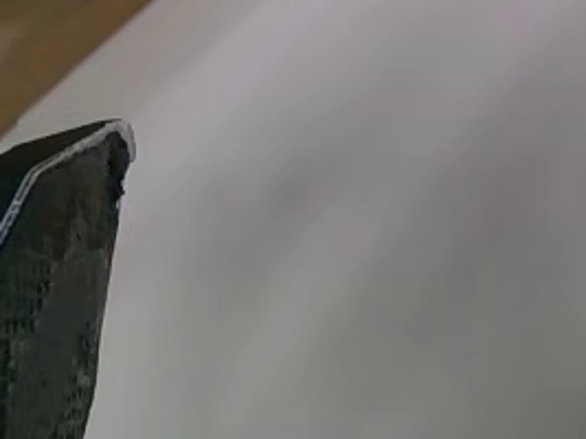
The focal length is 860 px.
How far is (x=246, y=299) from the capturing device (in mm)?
141

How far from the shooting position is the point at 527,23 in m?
0.152

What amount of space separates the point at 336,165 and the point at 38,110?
0.063m

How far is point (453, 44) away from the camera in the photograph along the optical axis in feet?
0.506

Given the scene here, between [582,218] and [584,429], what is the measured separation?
0.104 ft

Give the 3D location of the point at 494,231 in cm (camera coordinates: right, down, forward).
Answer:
(3.2, 0.2, 13.6)

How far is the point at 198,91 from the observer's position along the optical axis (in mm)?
164

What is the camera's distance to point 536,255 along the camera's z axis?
132 millimetres

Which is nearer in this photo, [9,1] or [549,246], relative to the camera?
[549,246]

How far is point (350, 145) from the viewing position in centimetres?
15.0

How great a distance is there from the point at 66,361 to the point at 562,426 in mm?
72

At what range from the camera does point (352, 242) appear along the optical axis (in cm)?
14.2

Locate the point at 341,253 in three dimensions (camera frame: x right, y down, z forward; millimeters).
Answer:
(8, 5, 141)

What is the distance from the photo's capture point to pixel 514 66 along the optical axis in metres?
0.149

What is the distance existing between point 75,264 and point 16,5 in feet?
0.365

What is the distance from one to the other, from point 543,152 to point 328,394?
52mm

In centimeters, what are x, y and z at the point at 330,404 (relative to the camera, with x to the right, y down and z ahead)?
(0.6, 2.7, 13.1)

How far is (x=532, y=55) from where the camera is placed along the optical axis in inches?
5.85

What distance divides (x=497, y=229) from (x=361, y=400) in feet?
0.111
